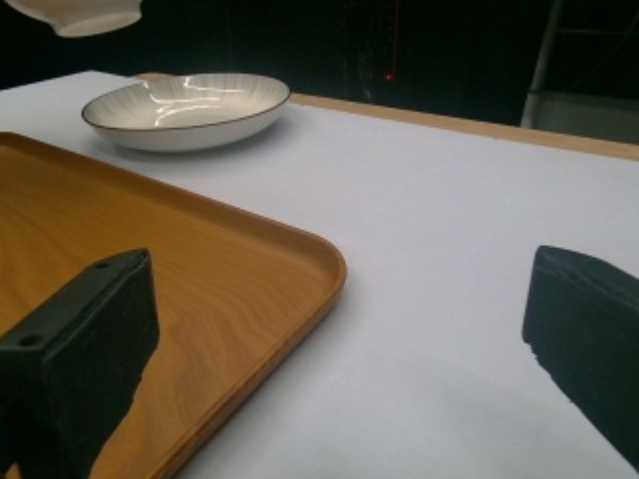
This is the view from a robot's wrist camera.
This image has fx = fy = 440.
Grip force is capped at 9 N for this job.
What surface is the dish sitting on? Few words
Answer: A white tabletop
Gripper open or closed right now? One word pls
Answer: Open
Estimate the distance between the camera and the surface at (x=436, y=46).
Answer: approximately 147.1 centimetres
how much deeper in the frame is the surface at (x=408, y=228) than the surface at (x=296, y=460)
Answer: approximately 11.5 centimetres
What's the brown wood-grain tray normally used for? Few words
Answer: Carrying food and dishes
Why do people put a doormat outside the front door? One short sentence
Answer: It lets people wipe dirt off their shoes before going in.
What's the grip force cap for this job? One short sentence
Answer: The grip force cap is 9 N.
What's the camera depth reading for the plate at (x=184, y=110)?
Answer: approximately 42.7 centimetres
